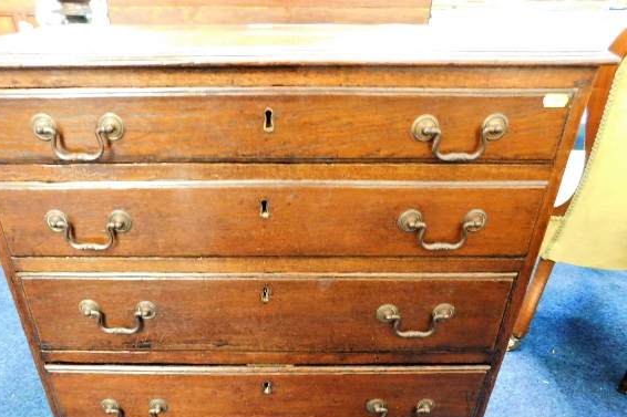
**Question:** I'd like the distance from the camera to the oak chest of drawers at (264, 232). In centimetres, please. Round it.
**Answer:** 87 centimetres

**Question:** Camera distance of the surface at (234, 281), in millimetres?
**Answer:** 907 millimetres

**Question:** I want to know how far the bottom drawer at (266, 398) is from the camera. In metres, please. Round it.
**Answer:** 1.02 metres

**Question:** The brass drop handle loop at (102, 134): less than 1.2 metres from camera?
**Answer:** yep

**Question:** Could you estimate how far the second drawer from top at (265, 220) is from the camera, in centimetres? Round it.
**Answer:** 86 centimetres

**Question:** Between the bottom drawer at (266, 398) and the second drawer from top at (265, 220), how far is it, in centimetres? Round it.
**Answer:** 32 centimetres

